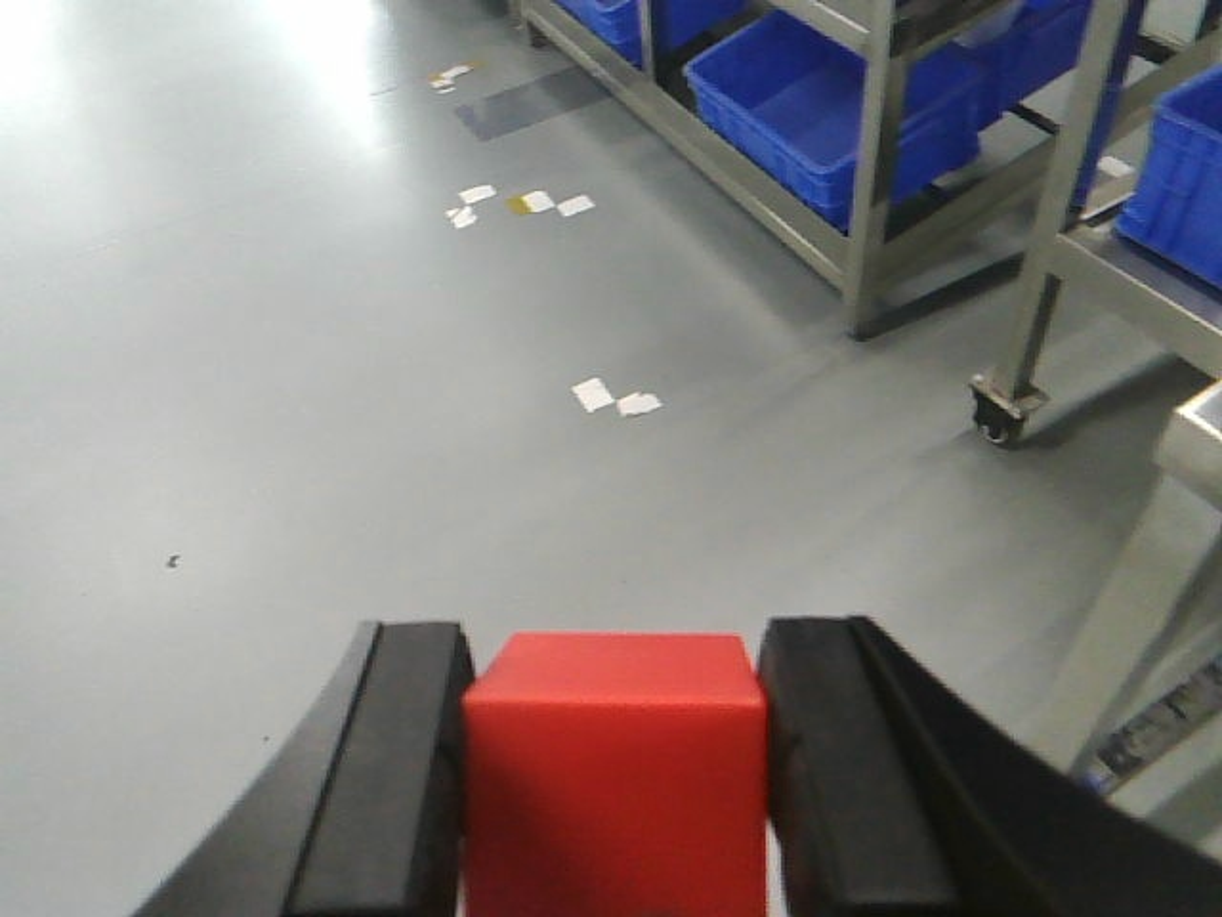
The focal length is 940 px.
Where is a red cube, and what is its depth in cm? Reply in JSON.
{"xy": [617, 784], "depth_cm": 10.5}
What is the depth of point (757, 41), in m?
1.624
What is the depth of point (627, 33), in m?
1.789
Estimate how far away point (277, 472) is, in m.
1.463
